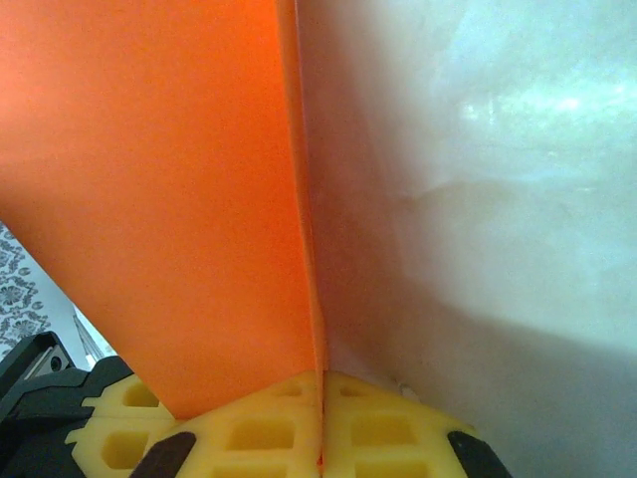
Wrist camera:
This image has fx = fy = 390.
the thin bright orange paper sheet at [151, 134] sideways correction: Left by 3 cm
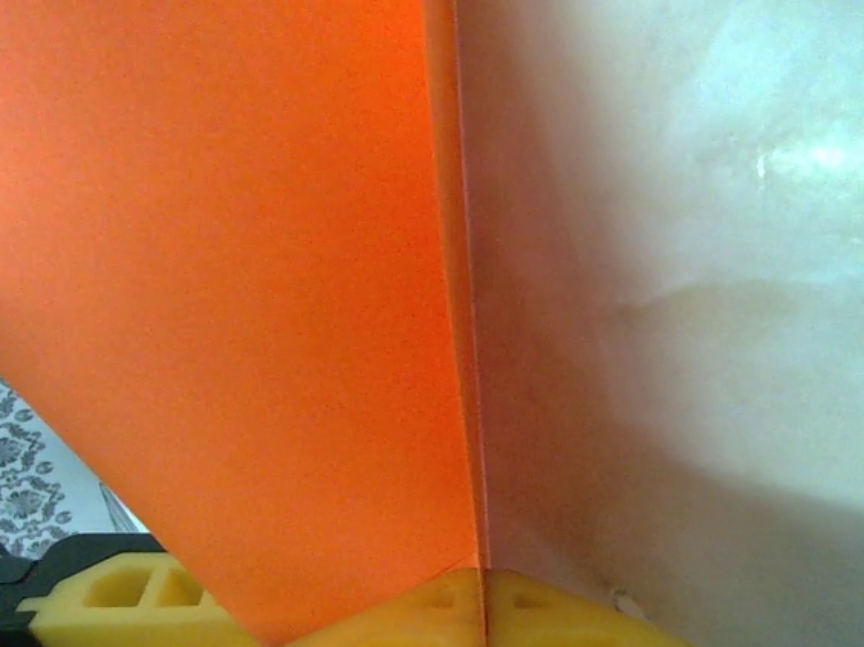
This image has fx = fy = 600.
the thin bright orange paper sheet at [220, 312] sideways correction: Left by 3 cm
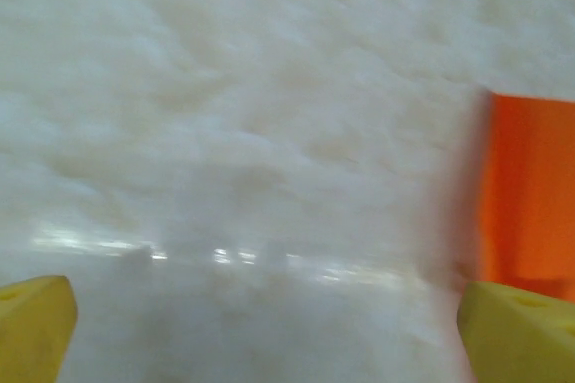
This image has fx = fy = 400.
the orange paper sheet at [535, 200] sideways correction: Right by 14 cm
